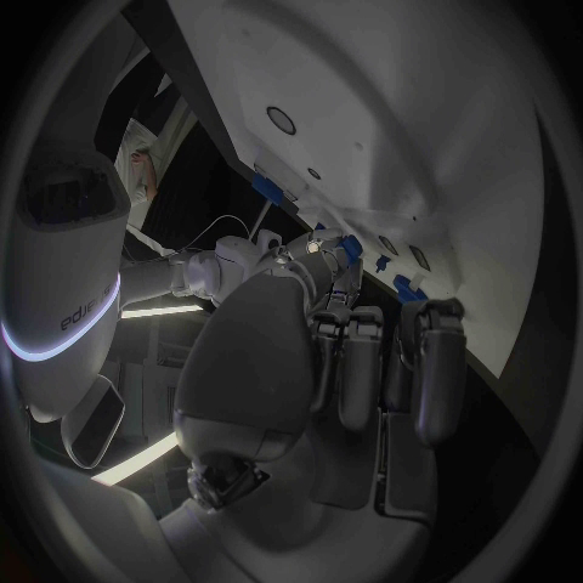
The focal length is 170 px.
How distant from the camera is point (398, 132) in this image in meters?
0.046

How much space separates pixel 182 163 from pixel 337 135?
138.0 centimetres

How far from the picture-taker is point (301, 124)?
7.5 centimetres

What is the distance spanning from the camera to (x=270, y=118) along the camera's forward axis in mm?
87

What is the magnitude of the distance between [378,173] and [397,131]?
0.023 meters

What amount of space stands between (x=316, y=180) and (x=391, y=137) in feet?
0.328

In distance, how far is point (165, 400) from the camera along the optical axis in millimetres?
1593

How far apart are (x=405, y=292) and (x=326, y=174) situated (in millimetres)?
175

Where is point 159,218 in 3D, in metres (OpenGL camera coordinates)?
(-1.084, 0.479, -1.027)

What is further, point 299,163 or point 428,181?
point 299,163

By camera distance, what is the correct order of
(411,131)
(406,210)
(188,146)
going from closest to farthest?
(411,131)
(406,210)
(188,146)

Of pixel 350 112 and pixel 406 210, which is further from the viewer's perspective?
pixel 406 210

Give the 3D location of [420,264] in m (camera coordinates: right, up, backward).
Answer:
(0.102, 0.018, -0.110)

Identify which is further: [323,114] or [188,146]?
[188,146]

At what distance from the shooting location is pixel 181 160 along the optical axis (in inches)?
35.63

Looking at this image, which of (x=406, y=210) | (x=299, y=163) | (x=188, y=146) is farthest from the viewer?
(x=188, y=146)

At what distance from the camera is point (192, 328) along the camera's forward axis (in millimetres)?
2339

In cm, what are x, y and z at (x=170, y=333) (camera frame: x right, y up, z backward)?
(-181.0, -48.8, -201.1)

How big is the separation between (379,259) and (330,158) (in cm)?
15.1

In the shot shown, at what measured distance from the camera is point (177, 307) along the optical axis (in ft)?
5.926

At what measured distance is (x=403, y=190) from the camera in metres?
0.063

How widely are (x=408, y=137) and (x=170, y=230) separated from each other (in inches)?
59.60

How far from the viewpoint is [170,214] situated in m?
1.035
